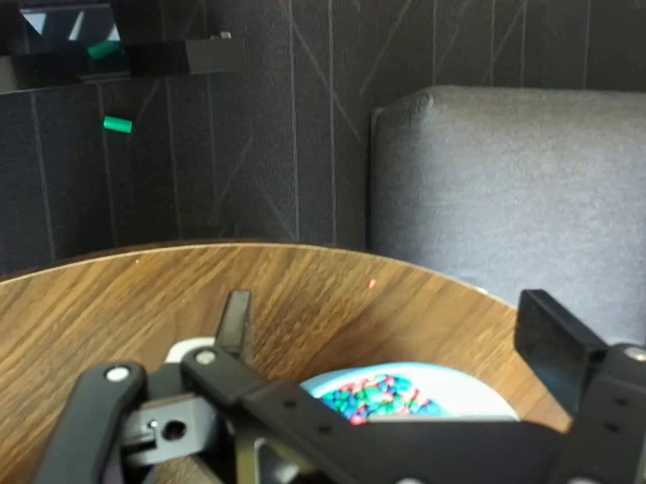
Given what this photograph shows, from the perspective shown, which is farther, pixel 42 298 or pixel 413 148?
pixel 413 148

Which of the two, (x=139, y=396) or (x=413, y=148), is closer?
(x=139, y=396)

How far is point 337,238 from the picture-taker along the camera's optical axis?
4.598 ft

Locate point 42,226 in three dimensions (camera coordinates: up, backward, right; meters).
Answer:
(0.036, -1.154, -0.676)

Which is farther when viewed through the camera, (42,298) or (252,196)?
(252,196)

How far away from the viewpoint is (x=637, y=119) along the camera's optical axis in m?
1.172

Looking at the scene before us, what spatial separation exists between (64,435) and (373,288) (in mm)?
215

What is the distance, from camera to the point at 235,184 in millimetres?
1288

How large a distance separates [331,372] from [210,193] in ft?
3.497

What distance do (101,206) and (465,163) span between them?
2.810 feet

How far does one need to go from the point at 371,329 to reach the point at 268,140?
3.520 feet

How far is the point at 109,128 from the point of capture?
3.843 feet

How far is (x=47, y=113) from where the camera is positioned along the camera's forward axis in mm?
1124

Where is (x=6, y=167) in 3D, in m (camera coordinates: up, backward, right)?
(0.175, -1.114, -0.739)

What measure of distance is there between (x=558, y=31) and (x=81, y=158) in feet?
4.656

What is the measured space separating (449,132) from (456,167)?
0.244ft

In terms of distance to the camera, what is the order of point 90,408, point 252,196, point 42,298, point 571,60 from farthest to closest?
point 571,60
point 252,196
point 42,298
point 90,408

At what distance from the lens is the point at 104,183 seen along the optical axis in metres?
1.185

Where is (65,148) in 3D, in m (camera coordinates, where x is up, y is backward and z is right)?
(0.223, -1.147, -0.615)

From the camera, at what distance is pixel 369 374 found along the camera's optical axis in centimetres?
25.8

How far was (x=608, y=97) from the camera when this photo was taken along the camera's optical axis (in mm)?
1195

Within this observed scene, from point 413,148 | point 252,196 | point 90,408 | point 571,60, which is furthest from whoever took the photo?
point 571,60

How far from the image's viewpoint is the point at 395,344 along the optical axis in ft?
0.978
